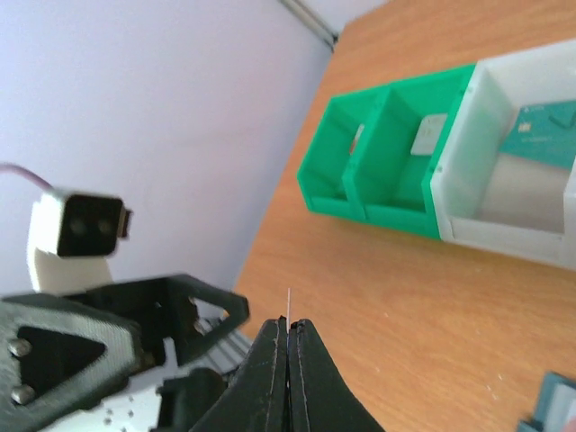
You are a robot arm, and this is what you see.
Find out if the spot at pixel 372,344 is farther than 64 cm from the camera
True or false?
false
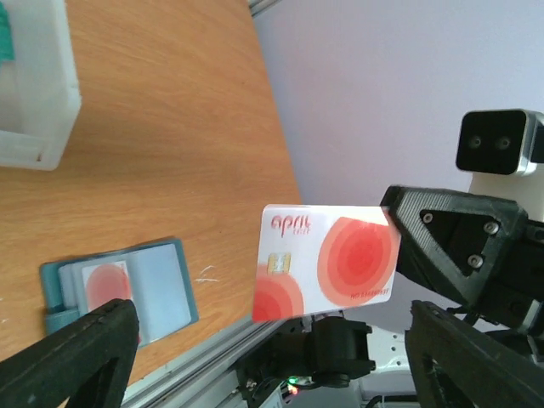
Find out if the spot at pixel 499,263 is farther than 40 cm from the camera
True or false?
false
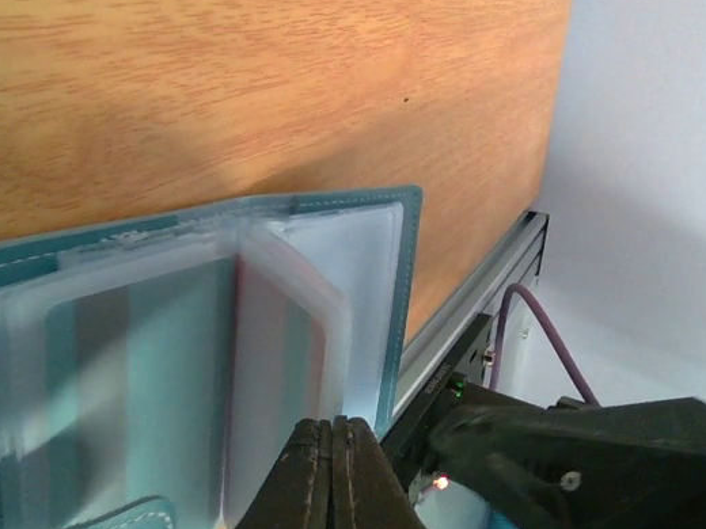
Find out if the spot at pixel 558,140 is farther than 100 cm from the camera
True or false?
false
